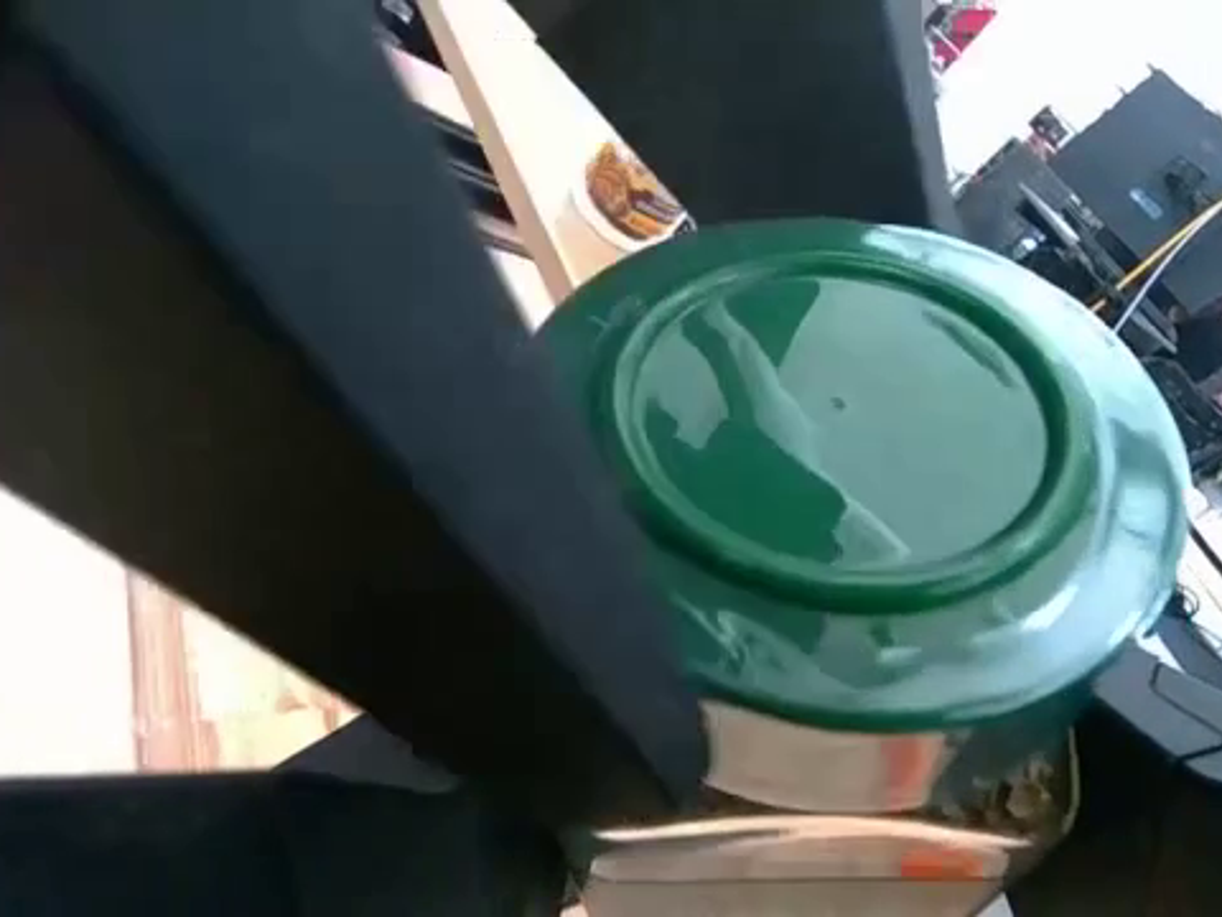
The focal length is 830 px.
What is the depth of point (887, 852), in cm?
6.1
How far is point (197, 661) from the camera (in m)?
0.276
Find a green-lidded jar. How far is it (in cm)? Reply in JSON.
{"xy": [882, 424], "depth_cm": 5.8}
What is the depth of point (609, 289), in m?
0.065
